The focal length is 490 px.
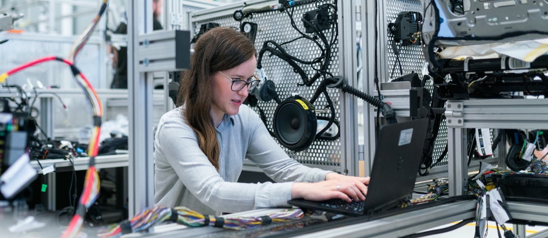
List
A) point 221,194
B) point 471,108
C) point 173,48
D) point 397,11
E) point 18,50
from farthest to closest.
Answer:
point 18,50 > point 397,11 > point 471,108 > point 221,194 > point 173,48

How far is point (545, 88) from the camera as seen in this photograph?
4.17 feet

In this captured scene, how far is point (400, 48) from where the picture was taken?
1578mm

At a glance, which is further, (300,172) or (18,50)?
(18,50)

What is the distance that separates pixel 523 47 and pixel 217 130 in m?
0.82

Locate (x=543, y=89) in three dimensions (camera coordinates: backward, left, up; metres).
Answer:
(-1.29, -0.71, 0.08)

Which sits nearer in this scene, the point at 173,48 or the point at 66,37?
the point at 173,48

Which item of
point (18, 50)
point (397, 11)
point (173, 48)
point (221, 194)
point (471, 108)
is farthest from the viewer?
point (18, 50)

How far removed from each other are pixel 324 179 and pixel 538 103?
1.87 ft

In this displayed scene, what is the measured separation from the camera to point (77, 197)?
2699mm

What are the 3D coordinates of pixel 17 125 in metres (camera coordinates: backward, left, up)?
(-0.81, 0.43, -0.01)

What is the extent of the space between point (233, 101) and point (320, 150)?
0.43 m

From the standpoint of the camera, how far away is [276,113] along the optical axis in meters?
1.69

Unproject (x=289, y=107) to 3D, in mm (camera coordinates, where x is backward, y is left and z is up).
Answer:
(-1652, -54, 39)

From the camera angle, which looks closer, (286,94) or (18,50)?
(286,94)

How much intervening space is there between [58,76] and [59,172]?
1.14 m

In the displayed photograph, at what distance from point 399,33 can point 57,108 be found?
120 inches

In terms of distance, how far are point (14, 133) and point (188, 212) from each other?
1.07 ft

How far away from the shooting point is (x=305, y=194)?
1.07m

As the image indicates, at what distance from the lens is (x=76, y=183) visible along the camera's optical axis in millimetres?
2701

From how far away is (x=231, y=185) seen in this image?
1094 millimetres

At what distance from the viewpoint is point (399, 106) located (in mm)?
1418

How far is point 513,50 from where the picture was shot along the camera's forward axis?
3.69 feet
